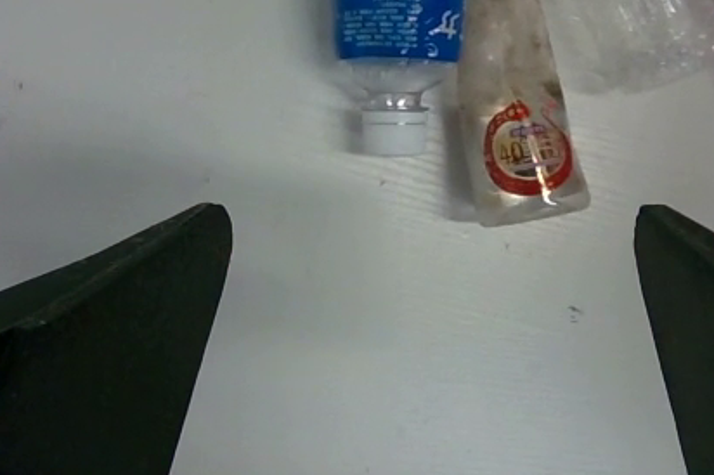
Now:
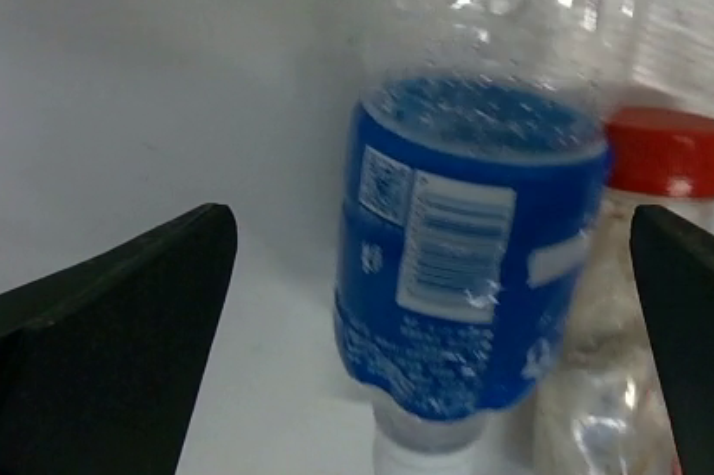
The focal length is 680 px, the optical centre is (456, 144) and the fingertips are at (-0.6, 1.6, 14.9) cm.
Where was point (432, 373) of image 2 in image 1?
[392, 19]
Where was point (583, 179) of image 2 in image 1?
out of view
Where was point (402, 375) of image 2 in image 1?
[376, 29]
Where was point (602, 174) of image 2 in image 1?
out of view
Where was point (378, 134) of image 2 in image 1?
out of view
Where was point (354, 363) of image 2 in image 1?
[348, 42]
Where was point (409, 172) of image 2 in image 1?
out of view
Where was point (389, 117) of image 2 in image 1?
out of view
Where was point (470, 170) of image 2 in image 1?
out of view
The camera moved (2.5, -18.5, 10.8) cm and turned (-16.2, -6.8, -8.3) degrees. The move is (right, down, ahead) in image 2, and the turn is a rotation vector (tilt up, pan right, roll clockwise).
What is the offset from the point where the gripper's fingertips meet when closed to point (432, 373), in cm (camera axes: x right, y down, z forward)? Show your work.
Match in image 1: (392, 19)
Lens distortion: small
With the camera's turn undone = (392, 19) rotated by (16.2, 6.8, 8.3) degrees = (506, -199)
Disparity in y = -199 - 373 = -572 px
Pixels from centre = -199 - 144 = -343 px
Depth = (focal length * move down - pixels from centre * move ahead) / disparity = (680 * (-18.5) - (-343) * 10.8) / (-572) = (-12580 - (-3704.4)) / (-572) = -8875.6 / (-572) = 15.5 cm
Right of the camera = (x - centre x) * depth / focal length = (432 - 456) * 15.5 / 680 = -0.5 cm
Down from the camera = (y - centre y) * depth / focal length = (373 - 144) * 15.5 / 680 = 5.2 cm
From the fingertips = (right, down, depth) - fingertips = (-0.5, 5.2, 15.5) - (-0.6, 1.6, 14.9) = (0.1, 3.6, 0.6) cm
Is that point where the fingertips would close? no
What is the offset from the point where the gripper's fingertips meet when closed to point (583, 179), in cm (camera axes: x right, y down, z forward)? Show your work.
Match in image 1: out of view, so can't triangulate
Depth: about 14.9 cm
Right of the camera = (x - centre x) * depth / focal length = (583 - 456) * 14.9 / 680 = 2.8 cm
Down from the camera = (y - centre y) * depth / focal length = (179 - 144) * 14.9 / 680 = 0.8 cm
From the fingertips = (right, down, depth) - fingertips = (2.8, 0.8, 14.9) - (-0.6, 1.6, 14.9) = (3.4, -0.8, 0.0) cm
Is that point where the fingertips would close? maybe
